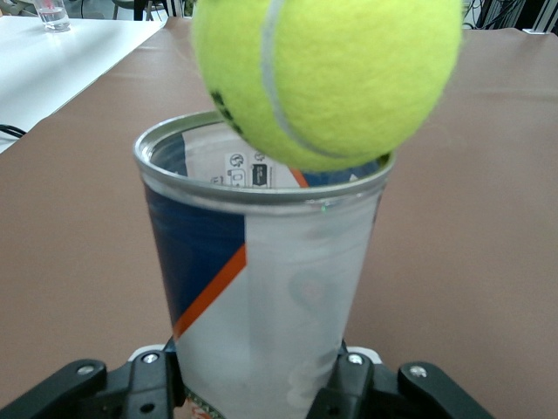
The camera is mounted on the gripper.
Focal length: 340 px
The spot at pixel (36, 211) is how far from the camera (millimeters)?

390 mm

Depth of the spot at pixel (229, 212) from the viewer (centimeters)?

7.7 cm

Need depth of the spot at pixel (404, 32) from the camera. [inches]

2.5 in

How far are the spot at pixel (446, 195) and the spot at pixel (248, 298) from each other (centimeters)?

40.1 cm

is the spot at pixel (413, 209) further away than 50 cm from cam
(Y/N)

N

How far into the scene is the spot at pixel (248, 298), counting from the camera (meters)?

0.089 m

